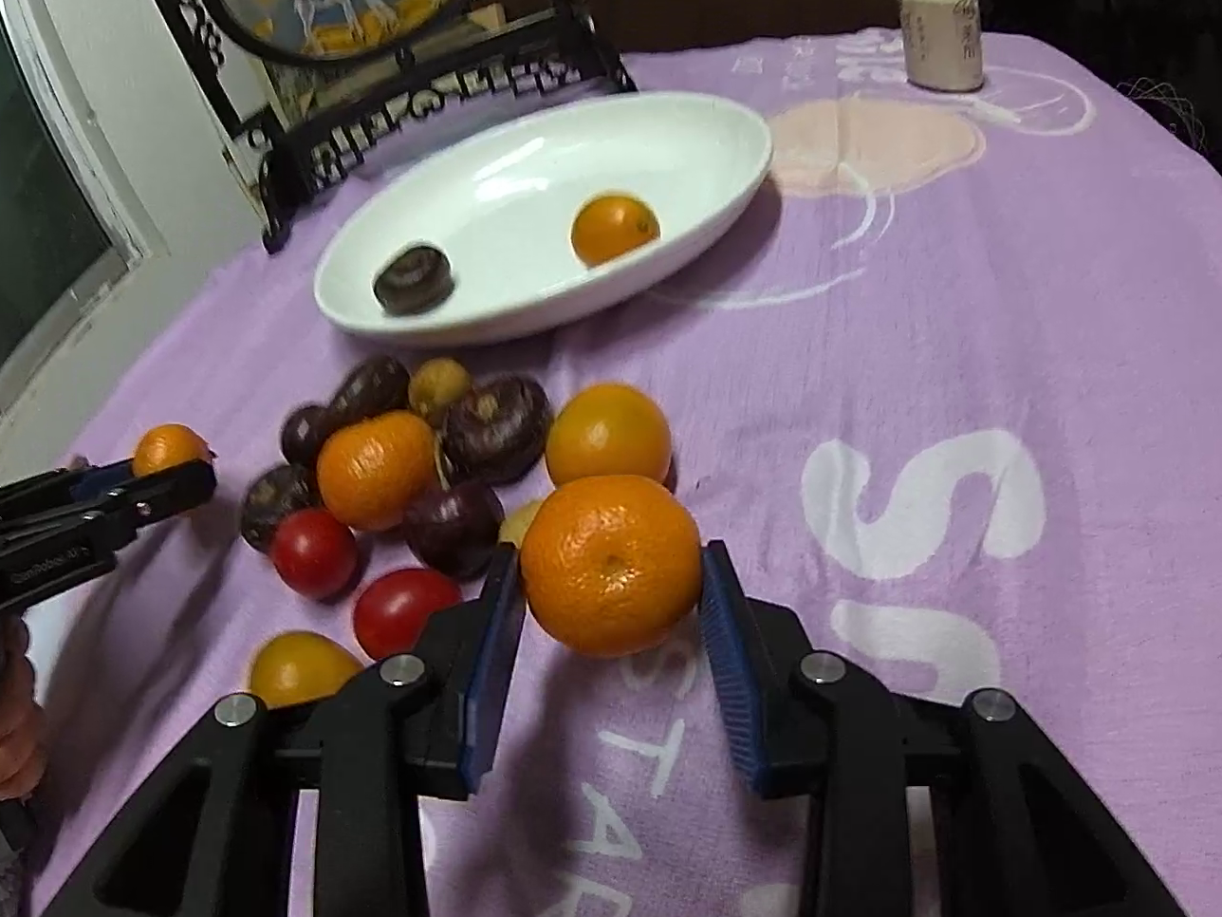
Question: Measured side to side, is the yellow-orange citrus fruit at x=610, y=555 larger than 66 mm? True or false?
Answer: false

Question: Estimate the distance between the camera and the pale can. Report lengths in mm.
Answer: 296 mm

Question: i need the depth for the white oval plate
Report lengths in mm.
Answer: 360 mm

